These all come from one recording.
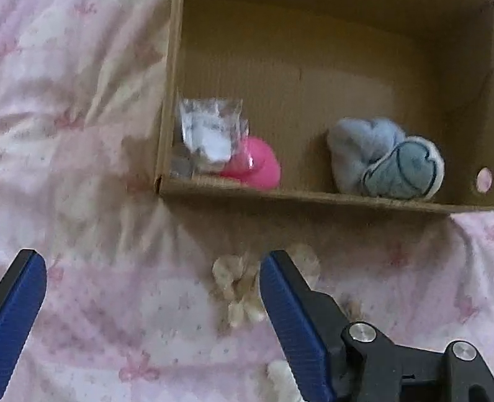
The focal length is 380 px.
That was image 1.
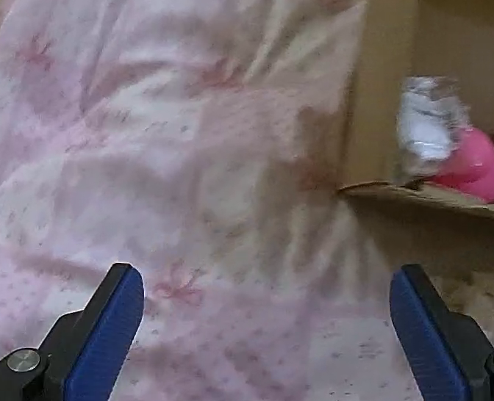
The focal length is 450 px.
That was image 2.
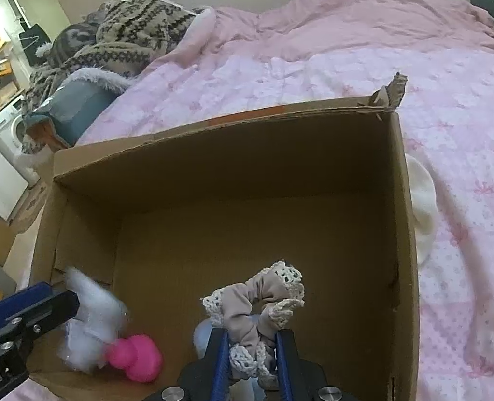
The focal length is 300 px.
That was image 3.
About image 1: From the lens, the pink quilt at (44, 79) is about 273 millimeters away.
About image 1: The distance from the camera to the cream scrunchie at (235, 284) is 240 millimeters.
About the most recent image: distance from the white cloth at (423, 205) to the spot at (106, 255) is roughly 328 millimeters
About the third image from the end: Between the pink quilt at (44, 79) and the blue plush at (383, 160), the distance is 279 millimeters.
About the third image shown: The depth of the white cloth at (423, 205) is 248 millimeters.
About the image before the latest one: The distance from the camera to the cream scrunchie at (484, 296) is 208 millimeters.
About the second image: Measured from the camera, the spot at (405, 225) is 222 millimeters away.
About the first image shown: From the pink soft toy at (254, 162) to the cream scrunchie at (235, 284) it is 82 millimeters.
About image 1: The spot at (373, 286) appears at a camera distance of 280 millimeters.
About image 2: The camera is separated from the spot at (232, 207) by 216 millimeters.
